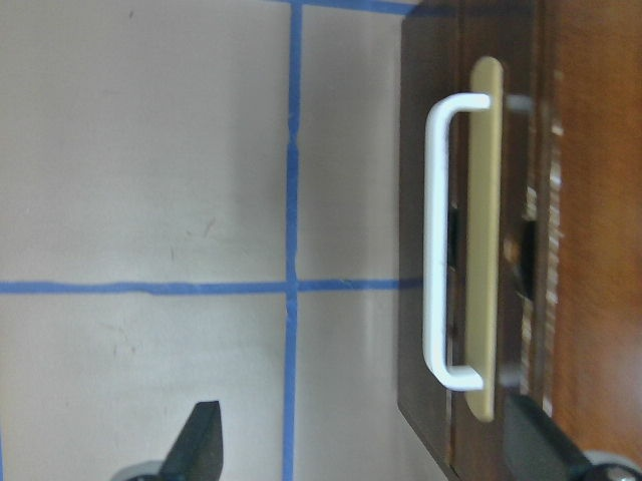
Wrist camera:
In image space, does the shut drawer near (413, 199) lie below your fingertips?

nope

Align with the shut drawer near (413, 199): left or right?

right

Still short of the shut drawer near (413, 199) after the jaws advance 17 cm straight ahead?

yep

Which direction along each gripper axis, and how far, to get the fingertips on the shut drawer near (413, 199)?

6.1 cm right, then 6.8 cm up, then 22.8 cm forward

